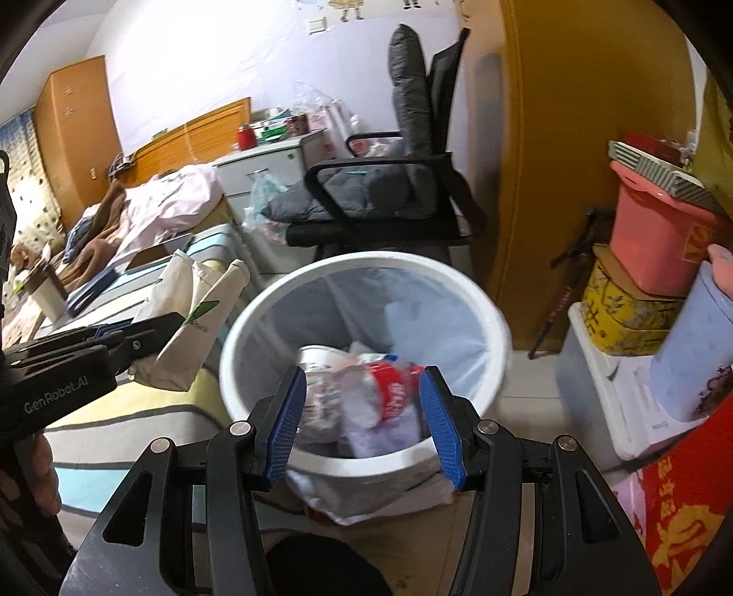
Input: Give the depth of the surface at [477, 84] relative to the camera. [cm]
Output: 58.4 cm
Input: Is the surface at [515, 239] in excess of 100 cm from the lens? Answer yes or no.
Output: no
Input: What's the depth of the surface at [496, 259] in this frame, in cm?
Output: 60.8 cm
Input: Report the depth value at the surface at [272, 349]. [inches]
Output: 11.2 in
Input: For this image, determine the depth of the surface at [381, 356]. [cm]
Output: 31.8 cm
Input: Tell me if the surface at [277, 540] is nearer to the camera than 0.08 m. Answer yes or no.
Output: no
